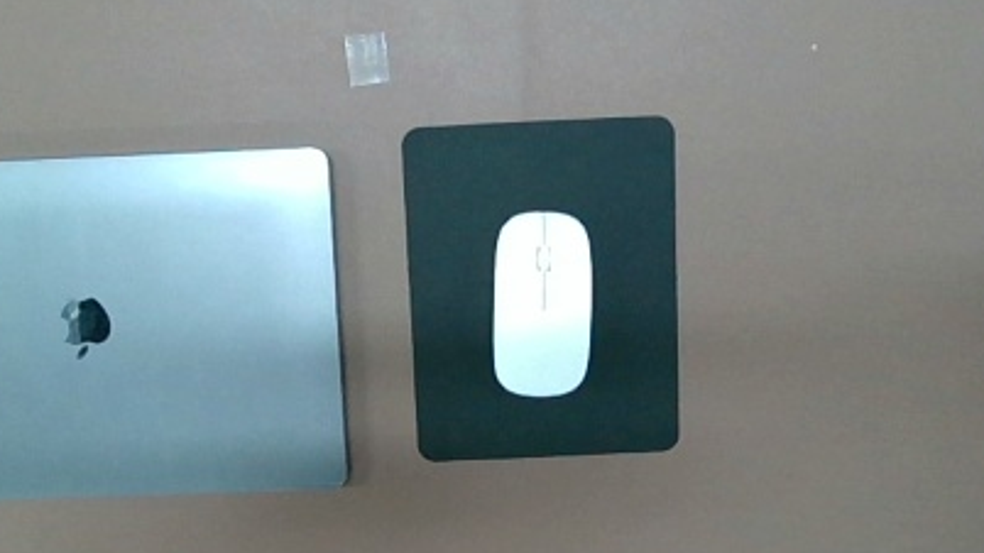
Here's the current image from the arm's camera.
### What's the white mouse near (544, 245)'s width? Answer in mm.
Looks like 58 millimetres.

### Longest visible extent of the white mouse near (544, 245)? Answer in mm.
Maybe 115 millimetres.

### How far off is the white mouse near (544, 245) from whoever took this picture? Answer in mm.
Roughly 577 millimetres.

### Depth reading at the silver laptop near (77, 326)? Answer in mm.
I'd say 581 millimetres.

